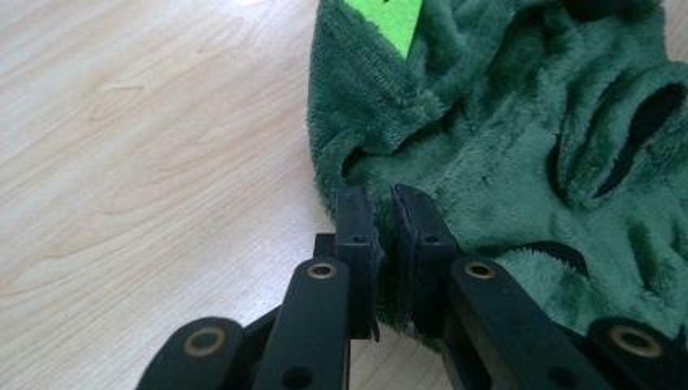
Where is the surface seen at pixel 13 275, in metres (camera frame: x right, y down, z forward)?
(-0.149, 0.036, 0.157)

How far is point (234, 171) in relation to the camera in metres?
0.182

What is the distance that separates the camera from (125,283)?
0.521ft

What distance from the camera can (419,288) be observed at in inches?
3.05

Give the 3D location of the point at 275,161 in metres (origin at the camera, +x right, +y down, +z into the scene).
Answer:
(-0.036, -0.018, 0.185)

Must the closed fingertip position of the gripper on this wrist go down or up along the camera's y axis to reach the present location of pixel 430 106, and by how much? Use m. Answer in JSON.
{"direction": "up", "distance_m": 0.035}

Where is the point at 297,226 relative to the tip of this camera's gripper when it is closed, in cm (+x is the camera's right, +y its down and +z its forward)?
(-3.2, 0.8, 5.9)

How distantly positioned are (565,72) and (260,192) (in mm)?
138

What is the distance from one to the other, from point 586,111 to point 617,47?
0.078 feet

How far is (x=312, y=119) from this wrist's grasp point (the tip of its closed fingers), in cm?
3.8

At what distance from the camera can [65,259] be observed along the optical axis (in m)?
0.161

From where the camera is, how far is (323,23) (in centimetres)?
11.6

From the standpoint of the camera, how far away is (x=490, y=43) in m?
0.126

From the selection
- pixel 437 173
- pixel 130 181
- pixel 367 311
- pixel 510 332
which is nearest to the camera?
pixel 510 332

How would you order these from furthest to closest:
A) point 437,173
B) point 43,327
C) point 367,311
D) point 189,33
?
point 189,33 > point 43,327 > point 437,173 > point 367,311

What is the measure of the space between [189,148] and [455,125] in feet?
0.444

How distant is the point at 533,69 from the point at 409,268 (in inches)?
3.62

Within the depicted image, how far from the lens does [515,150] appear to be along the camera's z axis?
117 millimetres

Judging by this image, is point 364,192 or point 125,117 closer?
point 364,192

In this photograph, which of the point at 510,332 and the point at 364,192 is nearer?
the point at 510,332

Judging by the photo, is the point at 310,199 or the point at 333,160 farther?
the point at 310,199

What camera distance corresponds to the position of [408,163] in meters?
0.112

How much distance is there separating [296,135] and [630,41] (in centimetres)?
14.4

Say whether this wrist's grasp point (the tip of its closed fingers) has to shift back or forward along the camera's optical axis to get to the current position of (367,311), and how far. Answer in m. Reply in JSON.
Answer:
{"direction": "back", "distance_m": 0.033}

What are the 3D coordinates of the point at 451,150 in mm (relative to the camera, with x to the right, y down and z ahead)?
(37, -16, 121)

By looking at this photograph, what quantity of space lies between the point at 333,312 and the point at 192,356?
2.3 centimetres

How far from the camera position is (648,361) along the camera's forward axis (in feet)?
0.167
